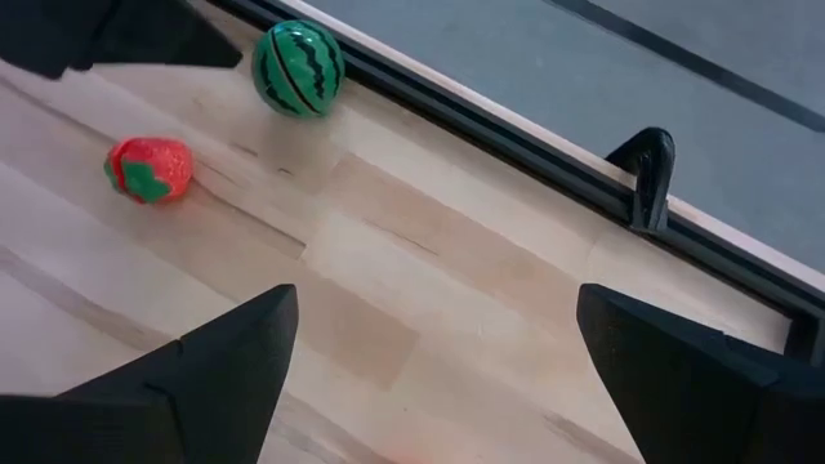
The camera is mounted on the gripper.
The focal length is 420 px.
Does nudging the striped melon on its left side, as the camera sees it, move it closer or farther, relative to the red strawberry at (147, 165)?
Farther.
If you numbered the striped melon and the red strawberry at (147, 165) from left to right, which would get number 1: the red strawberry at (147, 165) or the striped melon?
The red strawberry.
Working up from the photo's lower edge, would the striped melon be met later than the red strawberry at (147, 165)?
Yes.
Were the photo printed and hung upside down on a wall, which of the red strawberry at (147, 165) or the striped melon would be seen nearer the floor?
The striped melon.
